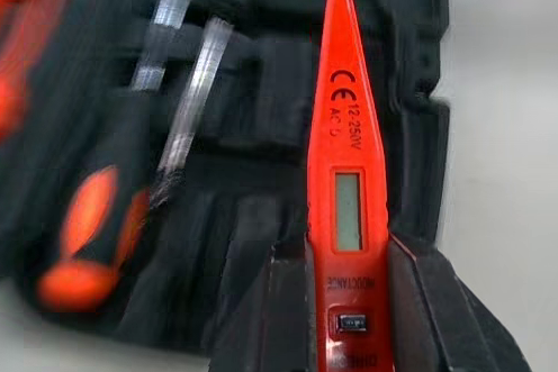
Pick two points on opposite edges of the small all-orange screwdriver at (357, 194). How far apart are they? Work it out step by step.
True span ~ 1.7 cm
Edge pixels: (307, 196), (387, 193)
Apparent span = sqrt((387 - 307)**2 + (196 - 193)**2) = 80 px
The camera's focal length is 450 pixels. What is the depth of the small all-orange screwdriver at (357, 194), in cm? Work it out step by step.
Distance from the camera = focal length * true span / apparent span = 450 * 1.7 / 80 = 9.6 cm
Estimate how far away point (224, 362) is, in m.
0.062
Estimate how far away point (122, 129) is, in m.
0.159
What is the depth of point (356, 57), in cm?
10.1
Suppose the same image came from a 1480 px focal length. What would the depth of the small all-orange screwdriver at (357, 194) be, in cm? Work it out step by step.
Distance from the camera = focal length * true span / apparent span = 1480 * 1.7 / 80 = 31.4 cm
